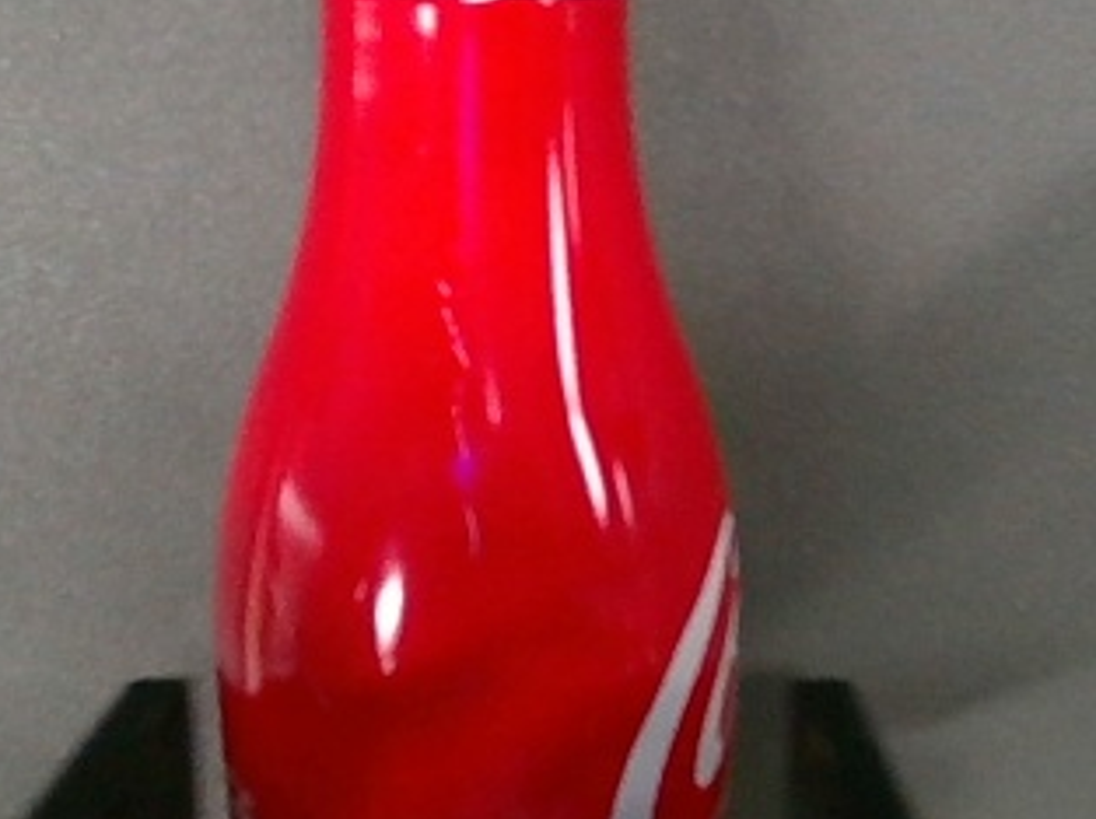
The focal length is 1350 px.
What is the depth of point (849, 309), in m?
0.150
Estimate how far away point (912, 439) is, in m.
0.154
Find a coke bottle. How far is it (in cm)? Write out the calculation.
Position in the image: (470, 477)
Endpoints: (246, 414), (709, 414)
Span in the image = 709 - 246 = 463 px
Real span ≈ 4.2 cm
Distance from the camera = focal length * real span / span in the image = 1350 * 4.2 / 463 = 12.2 cm
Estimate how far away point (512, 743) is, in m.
0.113
